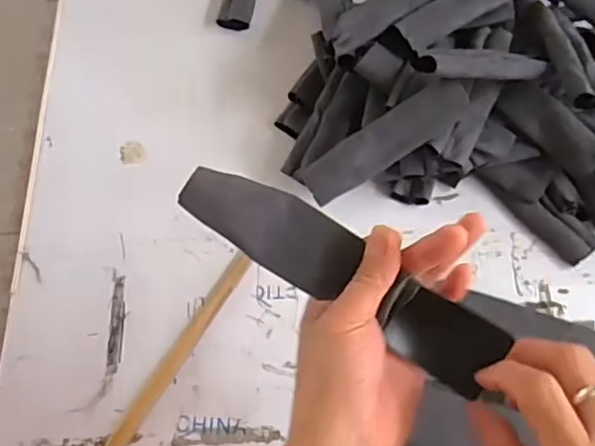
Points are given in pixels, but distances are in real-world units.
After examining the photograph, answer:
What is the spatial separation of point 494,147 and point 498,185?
3.8cm

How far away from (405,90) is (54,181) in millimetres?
325

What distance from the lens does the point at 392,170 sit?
1.739 feet

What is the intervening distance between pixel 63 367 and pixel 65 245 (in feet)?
0.347

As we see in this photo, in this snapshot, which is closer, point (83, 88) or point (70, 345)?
point (70, 345)

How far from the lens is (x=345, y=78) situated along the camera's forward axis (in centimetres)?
54.9

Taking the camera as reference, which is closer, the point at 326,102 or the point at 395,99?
the point at 395,99

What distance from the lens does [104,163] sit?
0.558 meters

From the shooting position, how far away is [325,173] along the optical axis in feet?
1.642

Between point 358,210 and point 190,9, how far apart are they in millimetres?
289

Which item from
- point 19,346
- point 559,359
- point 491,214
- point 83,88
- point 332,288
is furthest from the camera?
point 83,88

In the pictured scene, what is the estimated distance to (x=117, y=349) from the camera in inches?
19.09

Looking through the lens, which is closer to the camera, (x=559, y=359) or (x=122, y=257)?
(x=559, y=359)

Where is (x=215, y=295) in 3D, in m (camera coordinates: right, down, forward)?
(-0.069, 0.061, 0.502)

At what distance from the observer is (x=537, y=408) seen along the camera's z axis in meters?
0.272

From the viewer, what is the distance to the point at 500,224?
530mm

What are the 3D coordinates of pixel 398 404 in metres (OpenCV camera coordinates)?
(0.053, 0.095, 0.311)

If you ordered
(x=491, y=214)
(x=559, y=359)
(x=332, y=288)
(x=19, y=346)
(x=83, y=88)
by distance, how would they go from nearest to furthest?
(x=559, y=359) < (x=332, y=288) < (x=19, y=346) < (x=491, y=214) < (x=83, y=88)

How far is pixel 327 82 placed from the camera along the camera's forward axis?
0.562 m

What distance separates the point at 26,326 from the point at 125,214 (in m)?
0.123

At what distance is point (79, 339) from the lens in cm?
48.6

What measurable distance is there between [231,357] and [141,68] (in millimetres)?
314

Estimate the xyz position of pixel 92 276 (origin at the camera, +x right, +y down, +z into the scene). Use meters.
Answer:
(-0.175, 0.046, 0.508)
